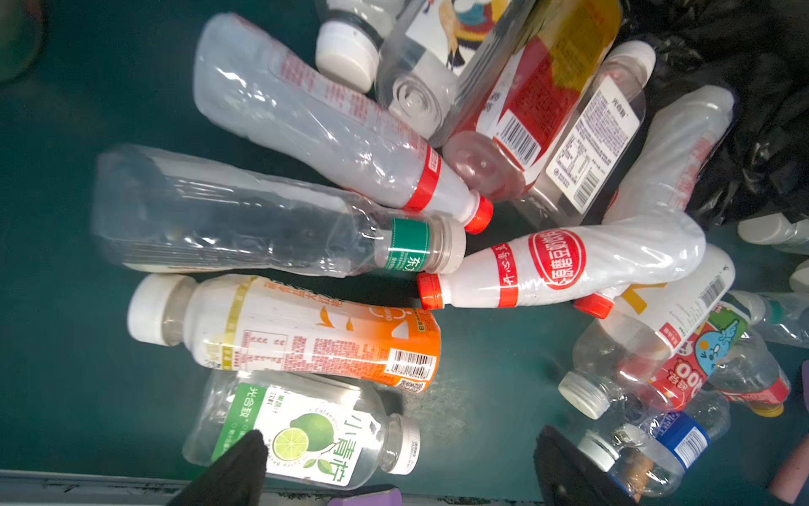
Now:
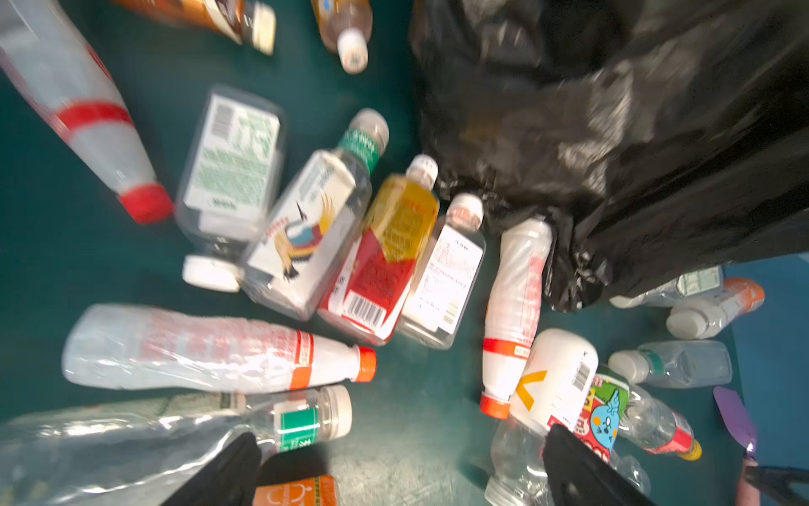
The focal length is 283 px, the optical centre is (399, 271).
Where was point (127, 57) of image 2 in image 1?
out of view
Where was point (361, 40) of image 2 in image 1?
out of view
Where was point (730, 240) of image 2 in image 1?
out of view
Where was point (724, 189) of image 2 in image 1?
out of view
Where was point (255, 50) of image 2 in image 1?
out of view
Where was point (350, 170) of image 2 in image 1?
out of view
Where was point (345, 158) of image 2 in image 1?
out of view
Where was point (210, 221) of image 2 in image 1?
out of view
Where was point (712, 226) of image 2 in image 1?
out of view
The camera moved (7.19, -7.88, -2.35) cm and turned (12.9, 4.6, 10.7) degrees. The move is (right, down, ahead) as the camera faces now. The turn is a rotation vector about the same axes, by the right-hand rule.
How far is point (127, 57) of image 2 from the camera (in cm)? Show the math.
Match in image 1: out of view, so can't triangulate
Depth ≈ 25.5 cm
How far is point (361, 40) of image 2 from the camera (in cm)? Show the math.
Match in image 1: out of view, so can't triangulate
Depth ≈ 29.5 cm
